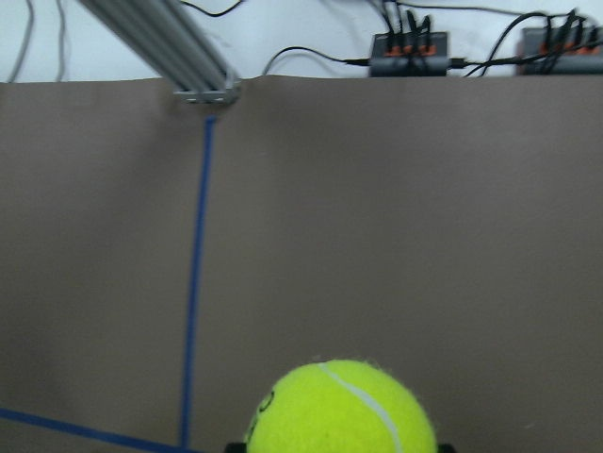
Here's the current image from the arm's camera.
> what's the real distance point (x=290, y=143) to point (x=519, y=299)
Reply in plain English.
The straight-line distance between point (x=290, y=143) and point (x=519, y=299) is 271 millimetres.
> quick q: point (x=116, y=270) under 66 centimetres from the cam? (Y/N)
Y
